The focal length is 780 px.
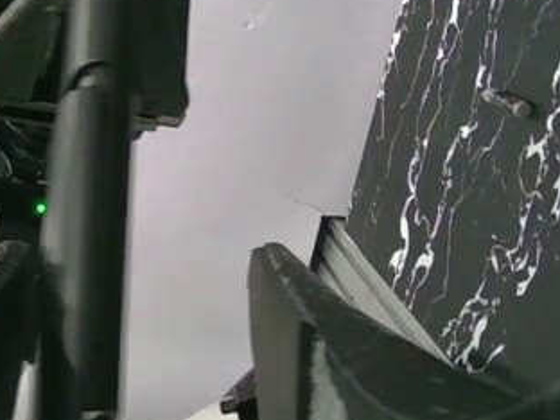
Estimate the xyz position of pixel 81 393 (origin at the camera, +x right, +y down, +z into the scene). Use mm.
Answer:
(-31, 29, 120)

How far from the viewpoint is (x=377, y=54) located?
2.404ft

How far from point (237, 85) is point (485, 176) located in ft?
0.848

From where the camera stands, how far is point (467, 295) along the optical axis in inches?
21.35

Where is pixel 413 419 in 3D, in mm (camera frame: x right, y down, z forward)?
(10, 17, 66)

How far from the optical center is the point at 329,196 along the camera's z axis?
76.8 centimetres

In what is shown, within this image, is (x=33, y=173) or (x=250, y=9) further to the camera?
(x=250, y=9)

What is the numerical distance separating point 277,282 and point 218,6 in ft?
1.933

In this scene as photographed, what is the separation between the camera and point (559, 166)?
1.532 feet

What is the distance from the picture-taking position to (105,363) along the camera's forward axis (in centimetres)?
12.3

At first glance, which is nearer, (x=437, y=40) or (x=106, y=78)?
(x=106, y=78)

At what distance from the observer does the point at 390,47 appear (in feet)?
2.299

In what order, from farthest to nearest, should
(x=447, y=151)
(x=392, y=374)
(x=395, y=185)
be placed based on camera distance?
(x=395, y=185) > (x=447, y=151) > (x=392, y=374)

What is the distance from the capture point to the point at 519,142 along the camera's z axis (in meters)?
0.507

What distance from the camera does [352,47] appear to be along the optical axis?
0.718 meters

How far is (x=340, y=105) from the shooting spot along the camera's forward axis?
0.736 meters

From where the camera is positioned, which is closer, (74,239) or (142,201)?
(74,239)

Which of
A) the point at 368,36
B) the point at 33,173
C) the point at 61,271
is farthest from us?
the point at 368,36

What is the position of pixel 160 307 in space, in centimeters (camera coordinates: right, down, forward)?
(-12.0, 9.7, 76.9)

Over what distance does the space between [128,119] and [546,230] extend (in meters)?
0.379
